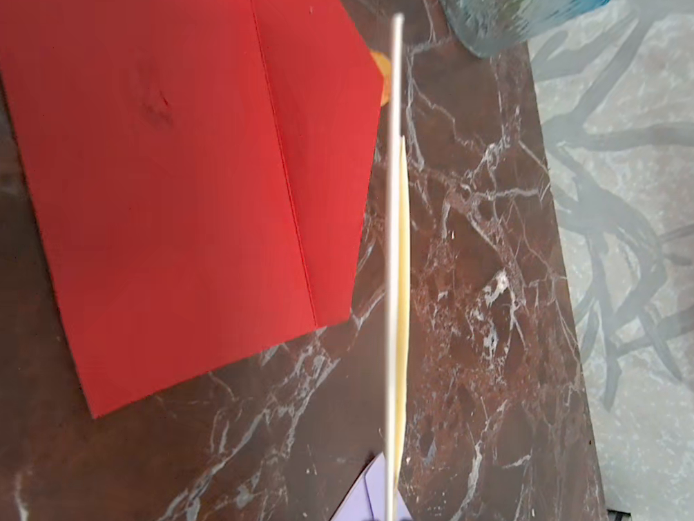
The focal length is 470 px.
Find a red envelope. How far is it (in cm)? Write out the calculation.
Location: (188, 69)
Endpoints: (18, 144), (368, 56)
Size in the image = √((368 − 18)² + (144 − 56)²) = 361 px
Actual size ≈ 15.1 cm
Distance = focal length × actual size / size in the image = 470 × 15.1 / 361 = 19.7 cm
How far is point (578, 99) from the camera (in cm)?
60.1
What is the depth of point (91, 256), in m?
0.164
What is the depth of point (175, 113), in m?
0.194
